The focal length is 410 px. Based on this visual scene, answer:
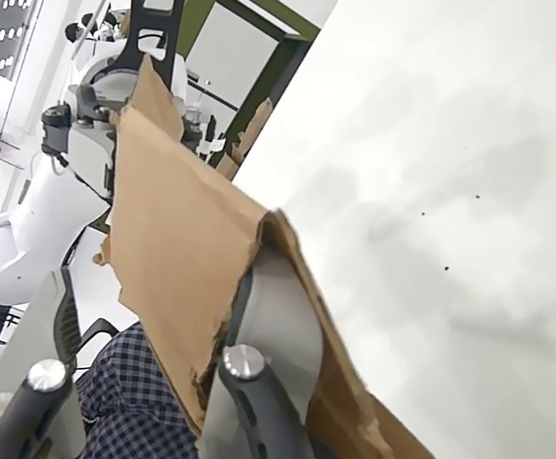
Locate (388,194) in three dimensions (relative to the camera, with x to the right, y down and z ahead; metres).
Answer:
(0.091, -0.030, 0.387)

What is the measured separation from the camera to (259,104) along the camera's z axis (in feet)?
4.121

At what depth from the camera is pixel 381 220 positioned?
381 millimetres

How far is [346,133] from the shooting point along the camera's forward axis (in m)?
0.476

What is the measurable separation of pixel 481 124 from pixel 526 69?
1.71 inches

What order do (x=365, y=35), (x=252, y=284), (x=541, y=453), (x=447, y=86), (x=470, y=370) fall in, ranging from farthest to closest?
(x=365, y=35) > (x=447, y=86) > (x=470, y=370) > (x=541, y=453) > (x=252, y=284)

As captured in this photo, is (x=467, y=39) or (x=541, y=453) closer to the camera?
(x=541, y=453)

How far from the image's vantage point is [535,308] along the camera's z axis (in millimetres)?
257

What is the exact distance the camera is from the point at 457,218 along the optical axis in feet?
1.059

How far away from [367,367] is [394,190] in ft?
0.498

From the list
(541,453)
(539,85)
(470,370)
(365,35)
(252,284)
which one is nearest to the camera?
(252,284)

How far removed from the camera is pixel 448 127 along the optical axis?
0.364m

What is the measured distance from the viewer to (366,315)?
34.9 centimetres

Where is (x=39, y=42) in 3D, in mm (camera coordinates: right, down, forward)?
(-3456, -2847, 5468)

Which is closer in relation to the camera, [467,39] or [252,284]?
[252,284]

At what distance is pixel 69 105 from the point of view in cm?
20.1

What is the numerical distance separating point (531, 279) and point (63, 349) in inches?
10.44

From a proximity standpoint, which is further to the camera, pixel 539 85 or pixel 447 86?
pixel 447 86

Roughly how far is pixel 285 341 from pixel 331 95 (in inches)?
18.93

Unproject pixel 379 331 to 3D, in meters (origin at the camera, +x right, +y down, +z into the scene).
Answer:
(0.076, 0.078, 0.334)

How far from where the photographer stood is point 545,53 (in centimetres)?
32.0

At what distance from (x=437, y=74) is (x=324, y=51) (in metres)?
0.235

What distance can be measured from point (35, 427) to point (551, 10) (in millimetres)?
398
